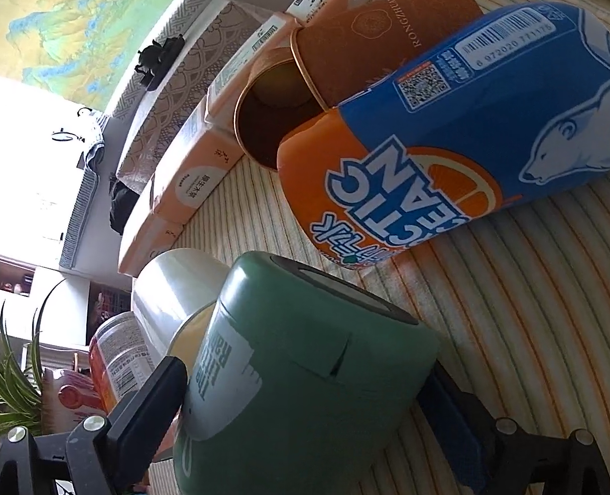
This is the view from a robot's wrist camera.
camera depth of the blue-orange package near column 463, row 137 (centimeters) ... 7.2
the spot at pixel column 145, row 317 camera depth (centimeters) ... 15.0
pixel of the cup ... column 297, row 408
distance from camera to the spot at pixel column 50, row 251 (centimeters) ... 204.3
